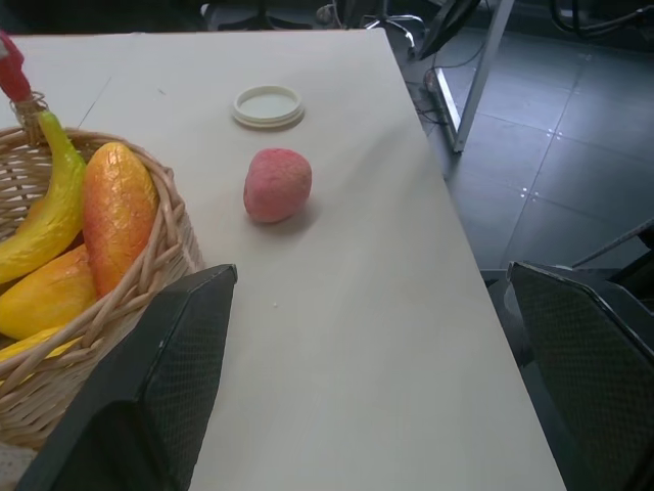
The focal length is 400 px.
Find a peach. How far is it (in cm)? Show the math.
Location: (278, 181)
Edge pixels: (277, 148), (277, 221)
Span in the image = 221 - 148 = 73 px
True span ≈ 5.8 cm
Depth = focal length × true span / span in the image = 400 × 5.8 / 73 = 31.8 cm
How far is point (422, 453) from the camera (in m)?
0.221
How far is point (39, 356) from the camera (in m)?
0.148
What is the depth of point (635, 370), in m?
0.062
